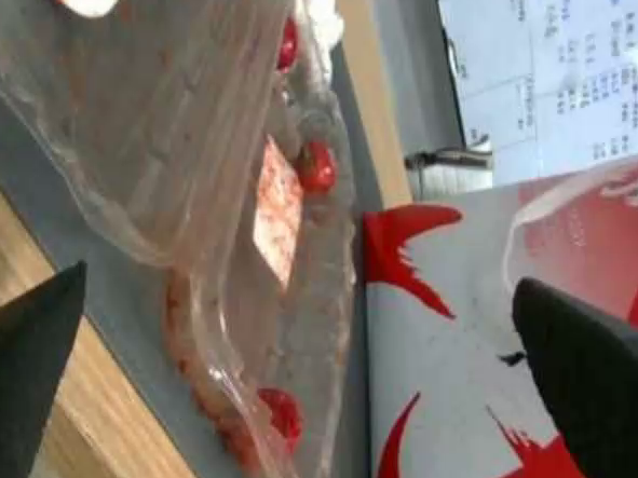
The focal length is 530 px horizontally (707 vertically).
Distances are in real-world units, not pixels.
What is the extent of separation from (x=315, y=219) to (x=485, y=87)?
3060mm

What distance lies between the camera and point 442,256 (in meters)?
0.415

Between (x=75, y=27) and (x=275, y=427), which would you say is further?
(x=275, y=427)

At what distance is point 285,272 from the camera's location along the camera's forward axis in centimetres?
22.9

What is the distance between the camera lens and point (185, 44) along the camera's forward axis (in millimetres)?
203

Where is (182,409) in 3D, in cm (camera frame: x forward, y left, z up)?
(17.0, 4.6, -4.3)

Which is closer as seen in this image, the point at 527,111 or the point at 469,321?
the point at 469,321

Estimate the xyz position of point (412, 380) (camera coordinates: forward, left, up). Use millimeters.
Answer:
(371, -65, -74)

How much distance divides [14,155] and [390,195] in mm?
571

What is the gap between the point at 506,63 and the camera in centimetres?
304.7

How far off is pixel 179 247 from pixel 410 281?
28.3 centimetres

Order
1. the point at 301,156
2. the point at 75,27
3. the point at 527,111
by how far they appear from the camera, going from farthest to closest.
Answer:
the point at 527,111 > the point at 301,156 > the point at 75,27

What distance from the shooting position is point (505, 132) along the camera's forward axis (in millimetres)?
3290

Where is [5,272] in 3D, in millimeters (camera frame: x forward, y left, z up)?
(115, 74, -6)

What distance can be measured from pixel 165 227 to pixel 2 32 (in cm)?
6.0

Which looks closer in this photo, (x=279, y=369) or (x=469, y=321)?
(x=279, y=369)

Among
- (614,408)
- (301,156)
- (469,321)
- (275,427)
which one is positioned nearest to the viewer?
(614,408)

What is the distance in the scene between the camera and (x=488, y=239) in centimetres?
40.1

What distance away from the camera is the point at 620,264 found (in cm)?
32.2

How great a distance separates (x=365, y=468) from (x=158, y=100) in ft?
0.810

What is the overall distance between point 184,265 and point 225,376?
29 millimetres

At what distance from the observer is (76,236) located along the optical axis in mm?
138

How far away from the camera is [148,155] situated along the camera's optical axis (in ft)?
0.559
